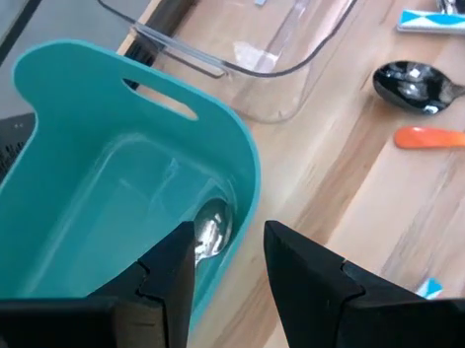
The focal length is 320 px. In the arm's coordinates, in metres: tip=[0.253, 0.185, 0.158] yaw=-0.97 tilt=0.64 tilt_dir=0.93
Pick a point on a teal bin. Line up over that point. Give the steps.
Teal bin: at (119, 169)
Going straight down, the gripper lands at: (245, 244)
Error right in the picture ≈ -0.127 m
Error up in the picture ≈ 0.076 m
Picture right, in the arm's axes = (cos(yaw), sin(yaw)) = (cos(-0.97), sin(-0.97)) = (0.565, -0.825)
Picture up, in the arm's axes = (-sin(yaw), cos(yaw)) = (0.825, 0.565)
Move = error right * picture right + error up * picture up = -0.127 * (0.565, -0.825) + 0.076 * (0.825, 0.565) = (-0.009, 0.148) m
Target = tip + move = (0.253, 0.185) + (-0.009, 0.148) = (0.244, 0.333) m
Length of the move = sqrt((-0.009)^2 + 0.148^2) = 0.148 m
Lined up before the move (within 0.02 m)? 0.148 >= 0.02, so no
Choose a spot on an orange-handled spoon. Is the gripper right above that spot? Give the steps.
Orange-handled spoon: at (413, 137)
Going straight down, the gripper lands at: (245, 244)
Error right in the picture ≈ 0.125 m
Error up in the picture ≈ 0.087 m
Picture right, in the arm's axes = (cos(yaw), sin(yaw)) = (cos(-0.97), sin(-0.97)) = (0.565, -0.825)
Picture up, in the arm's axes = (-sin(yaw), cos(yaw)) = (0.825, 0.565)
Move = error right * picture right + error up * picture up = 0.125 * (0.565, -0.825) + 0.087 * (0.825, 0.565) = (0.142, -0.054) m
Target = tip + move = (0.253, 0.185) + (0.142, -0.054) = (0.395, 0.131) m
Length of the move = sqrt(0.142^2 + (-0.054)^2) = 0.152 m
Lined up (within 0.02 m)? 0.152 >= 0.02, so no
